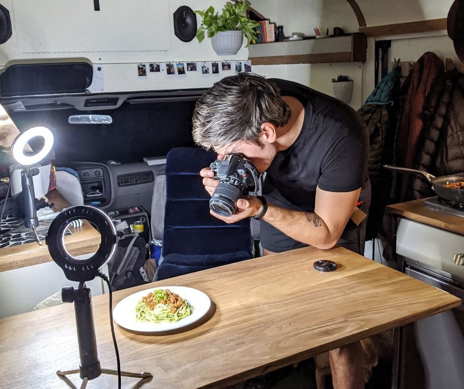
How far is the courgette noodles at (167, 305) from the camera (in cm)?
131.6
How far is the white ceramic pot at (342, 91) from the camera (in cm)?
309.2
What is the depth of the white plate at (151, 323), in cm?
133.2
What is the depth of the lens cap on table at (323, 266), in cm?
158.7
